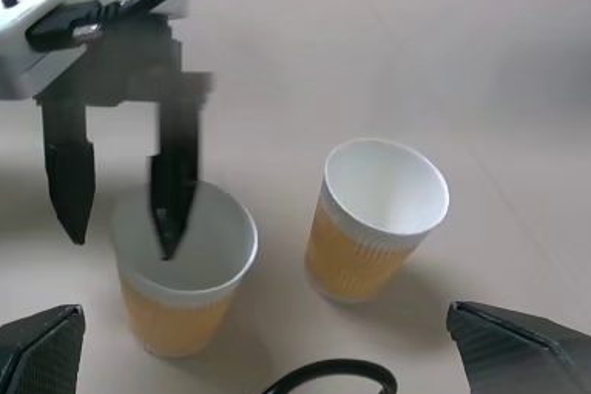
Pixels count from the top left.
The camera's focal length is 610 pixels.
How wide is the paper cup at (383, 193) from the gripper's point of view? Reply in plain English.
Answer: The paper cup at (383, 193) is approximately 6.0 cm in width.
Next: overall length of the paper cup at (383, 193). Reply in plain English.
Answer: The actual length of the paper cup at (383, 193) is close to 9.8 cm.
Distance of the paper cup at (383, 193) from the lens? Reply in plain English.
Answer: Measured from the camera, the paper cup at (383, 193) is 37.8 cm away.
